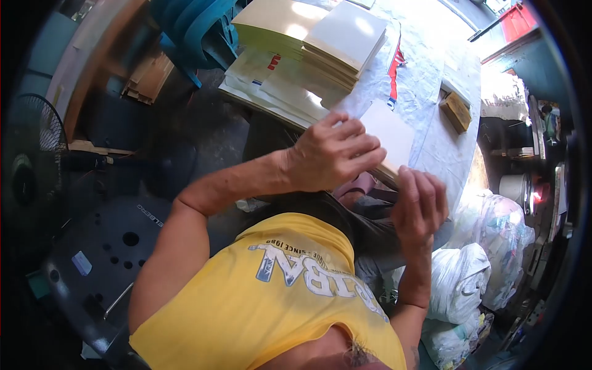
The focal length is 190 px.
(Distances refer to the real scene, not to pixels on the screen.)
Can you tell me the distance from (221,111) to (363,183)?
3.130 feet

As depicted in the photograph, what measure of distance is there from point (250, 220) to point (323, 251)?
10.50 inches

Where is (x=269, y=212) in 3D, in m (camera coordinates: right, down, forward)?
(-0.055, 0.090, 0.505)

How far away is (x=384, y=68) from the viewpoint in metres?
0.314

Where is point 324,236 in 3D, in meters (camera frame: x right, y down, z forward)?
(0.075, 0.123, 0.393)

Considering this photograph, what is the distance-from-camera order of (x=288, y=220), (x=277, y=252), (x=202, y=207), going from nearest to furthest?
(x=277, y=252) → (x=202, y=207) → (x=288, y=220)

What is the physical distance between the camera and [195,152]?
1.110 meters

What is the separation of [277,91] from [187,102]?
112.9cm

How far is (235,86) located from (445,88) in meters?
0.485

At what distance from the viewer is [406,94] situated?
31.5 centimetres

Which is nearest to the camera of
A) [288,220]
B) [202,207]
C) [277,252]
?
[277,252]

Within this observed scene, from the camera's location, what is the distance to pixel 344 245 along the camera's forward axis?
1.341 feet

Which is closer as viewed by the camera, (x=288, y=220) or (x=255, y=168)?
(x=255, y=168)

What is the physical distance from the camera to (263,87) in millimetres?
321

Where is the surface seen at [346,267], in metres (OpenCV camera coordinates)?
(0.116, 0.181, 0.345)

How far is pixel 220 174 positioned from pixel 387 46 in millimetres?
445

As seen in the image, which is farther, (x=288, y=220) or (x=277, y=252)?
(x=288, y=220)

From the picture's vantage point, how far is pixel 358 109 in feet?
1.065

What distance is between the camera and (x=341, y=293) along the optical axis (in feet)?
0.722

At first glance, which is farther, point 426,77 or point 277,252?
point 426,77

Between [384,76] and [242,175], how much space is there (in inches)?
13.38

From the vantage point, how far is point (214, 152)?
1120mm

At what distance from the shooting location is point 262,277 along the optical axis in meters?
0.207
